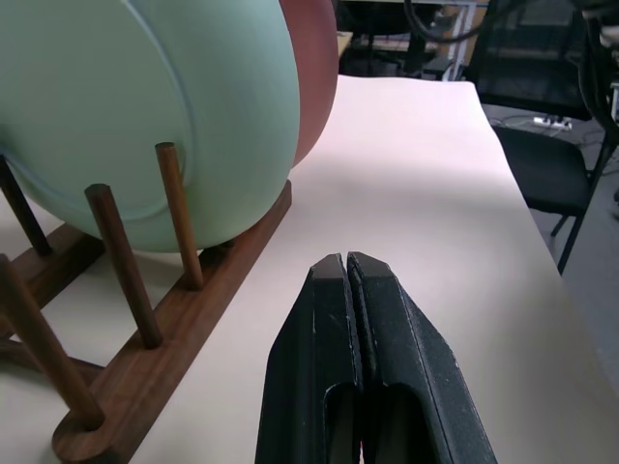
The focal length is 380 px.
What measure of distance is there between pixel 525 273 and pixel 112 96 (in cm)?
25.1

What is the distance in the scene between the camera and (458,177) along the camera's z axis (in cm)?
35.0

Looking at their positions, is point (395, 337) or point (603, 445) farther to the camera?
point (603, 445)

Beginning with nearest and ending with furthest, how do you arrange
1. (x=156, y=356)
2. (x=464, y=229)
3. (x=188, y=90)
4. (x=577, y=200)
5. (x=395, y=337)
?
1. (x=395, y=337)
2. (x=188, y=90)
3. (x=156, y=356)
4. (x=464, y=229)
5. (x=577, y=200)

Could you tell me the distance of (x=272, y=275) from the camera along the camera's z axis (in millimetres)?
240

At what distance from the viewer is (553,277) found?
24.3cm

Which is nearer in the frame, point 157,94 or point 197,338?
point 157,94

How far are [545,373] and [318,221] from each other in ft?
0.548

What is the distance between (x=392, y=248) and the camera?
0.856ft

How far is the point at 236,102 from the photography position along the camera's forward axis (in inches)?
6.03

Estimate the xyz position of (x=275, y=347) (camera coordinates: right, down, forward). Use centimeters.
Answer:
(-0.6, 2.1, 6.8)

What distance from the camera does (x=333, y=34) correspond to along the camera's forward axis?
0.214 metres

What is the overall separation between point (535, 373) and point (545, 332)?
3.2 centimetres

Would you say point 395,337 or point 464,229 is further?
point 464,229

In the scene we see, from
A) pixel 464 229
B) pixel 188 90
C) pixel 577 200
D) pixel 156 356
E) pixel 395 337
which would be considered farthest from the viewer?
pixel 577 200

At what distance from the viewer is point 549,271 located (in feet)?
0.814

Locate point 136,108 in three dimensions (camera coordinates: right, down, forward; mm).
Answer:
(-71, -51, 156)

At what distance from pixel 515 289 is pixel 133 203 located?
22.3 cm

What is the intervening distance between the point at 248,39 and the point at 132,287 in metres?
0.108

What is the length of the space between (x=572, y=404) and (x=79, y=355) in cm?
23.6

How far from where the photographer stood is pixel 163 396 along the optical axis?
0.167 meters

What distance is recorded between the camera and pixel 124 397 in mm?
153

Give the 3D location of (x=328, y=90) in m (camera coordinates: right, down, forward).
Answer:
(0.011, -0.086, 0.232)
